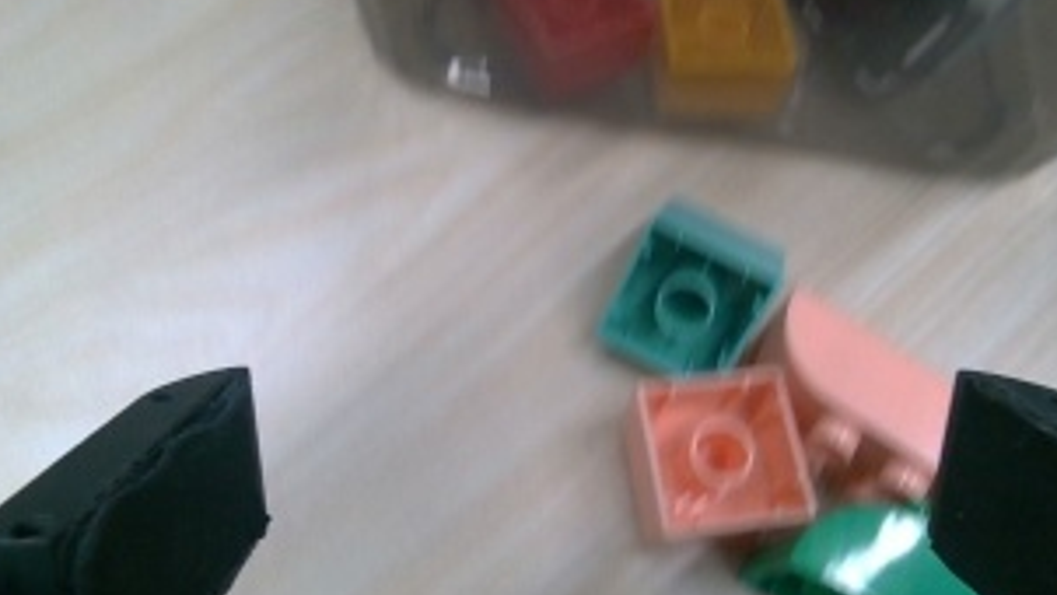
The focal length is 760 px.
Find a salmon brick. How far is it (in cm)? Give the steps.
Position in the image: (722, 456)
Opposite edges: (631, 467), (798, 442)
Apparent size = √((798 - 631)² + (467 - 442)²) = 169 px
Physical size ≈ 3.5 cm
Distance = focal length · physical size / apparent size = 760 · 3.5 / 169 = 15.7 cm
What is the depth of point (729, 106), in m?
0.20
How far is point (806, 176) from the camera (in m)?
0.21
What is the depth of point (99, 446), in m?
0.07
